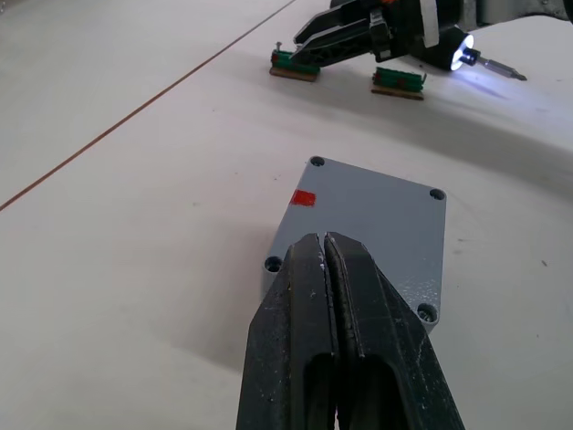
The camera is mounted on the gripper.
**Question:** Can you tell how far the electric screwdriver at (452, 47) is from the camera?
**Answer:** About 35.6 cm.

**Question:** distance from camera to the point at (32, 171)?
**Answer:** About 23.8 cm.

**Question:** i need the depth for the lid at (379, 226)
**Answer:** About 16.2 cm.

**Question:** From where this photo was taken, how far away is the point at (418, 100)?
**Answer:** About 33.1 cm.

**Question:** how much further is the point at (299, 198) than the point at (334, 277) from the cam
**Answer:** About 9.6 cm.

